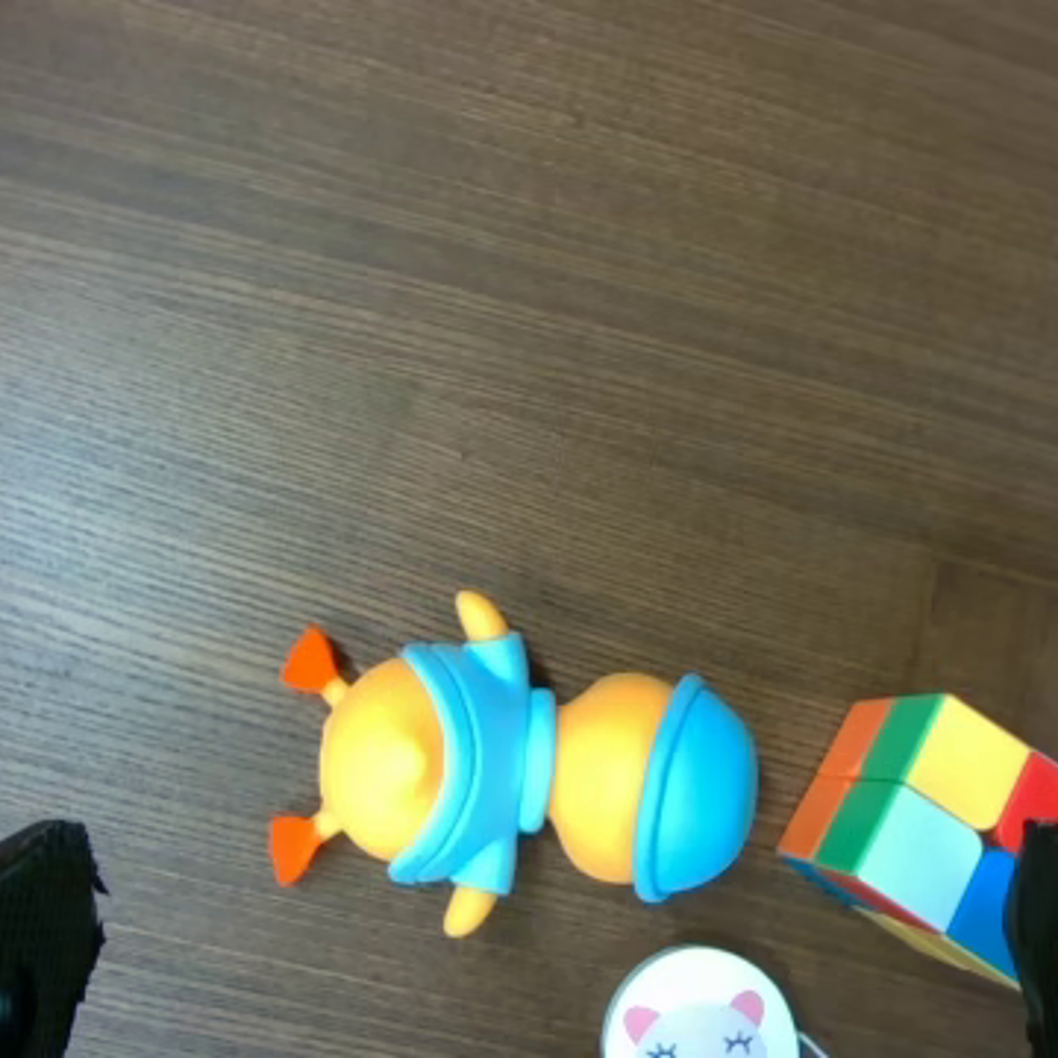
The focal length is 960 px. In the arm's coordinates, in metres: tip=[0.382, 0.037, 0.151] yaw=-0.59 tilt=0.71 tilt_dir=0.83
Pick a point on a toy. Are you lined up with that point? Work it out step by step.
Toy: at (459, 762)
Where the gripper would land if lowered vertically: (479, 813)
Offset right in the picture ≈ -0.004 m
Offset up in the picture ≈ 0.010 m
Picture right, in the arm's axes = (cos(yaw), sin(yaw)) = (cos(-0.59), sin(-0.59)) = (0.831, -0.556)
Picture up, in the arm's axes = (-sin(yaw), cos(yaw)) = (0.556, 0.831)
Move = offset right × picture right + offset up × picture up = -0.004 × (0.831, -0.556) + 0.010 × (0.556, 0.831) = (0.002, 0.011) m
Goal = tip + move = (0.382, 0.037) + (0.002, 0.011) = (0.384, 0.048) m
Distance to move = √(0.002² + 0.011²) = 0.011 m
Lined up (within 0.02 m)? 0.011 < 0.02, so yes
